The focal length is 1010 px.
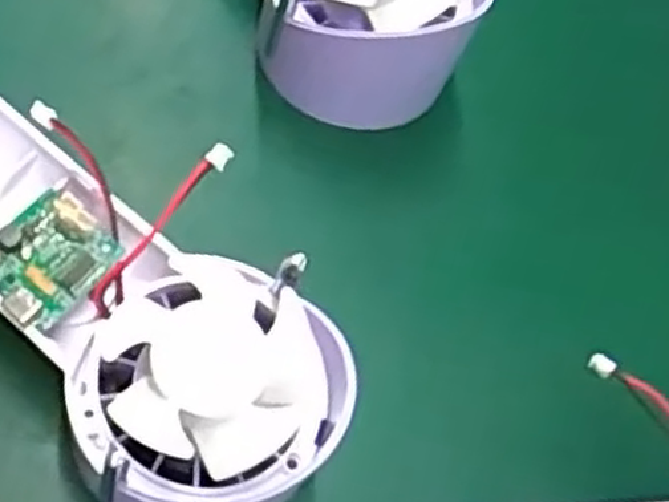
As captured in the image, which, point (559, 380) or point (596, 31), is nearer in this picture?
point (559, 380)

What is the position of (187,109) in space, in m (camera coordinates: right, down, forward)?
(-0.045, -0.044, 0.310)

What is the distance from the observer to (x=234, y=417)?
0.741ft

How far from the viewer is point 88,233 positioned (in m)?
0.253

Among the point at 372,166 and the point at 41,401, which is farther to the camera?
the point at 372,166

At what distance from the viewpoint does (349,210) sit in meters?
0.327

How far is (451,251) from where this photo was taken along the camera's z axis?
33.3cm

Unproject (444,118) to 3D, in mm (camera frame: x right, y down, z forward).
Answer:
(35, -44, 339)

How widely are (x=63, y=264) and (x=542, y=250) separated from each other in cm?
16.4

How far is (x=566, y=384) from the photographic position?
32.9 centimetres

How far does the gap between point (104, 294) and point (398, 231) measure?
110mm

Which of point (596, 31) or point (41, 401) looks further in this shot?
point (596, 31)

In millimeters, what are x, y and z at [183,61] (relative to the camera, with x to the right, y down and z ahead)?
(-48, -60, 318)

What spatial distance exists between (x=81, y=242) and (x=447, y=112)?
5.54 inches

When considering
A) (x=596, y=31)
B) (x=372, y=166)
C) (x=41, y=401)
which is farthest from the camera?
(x=596, y=31)

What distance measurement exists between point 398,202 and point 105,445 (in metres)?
0.133

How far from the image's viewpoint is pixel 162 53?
1.041ft

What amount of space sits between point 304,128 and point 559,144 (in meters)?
0.106

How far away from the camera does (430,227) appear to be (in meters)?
0.331

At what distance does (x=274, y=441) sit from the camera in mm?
228

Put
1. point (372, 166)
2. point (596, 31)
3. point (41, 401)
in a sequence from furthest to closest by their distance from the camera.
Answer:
point (596, 31) → point (372, 166) → point (41, 401)

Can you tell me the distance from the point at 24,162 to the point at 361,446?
137 mm

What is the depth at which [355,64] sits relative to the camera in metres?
0.298
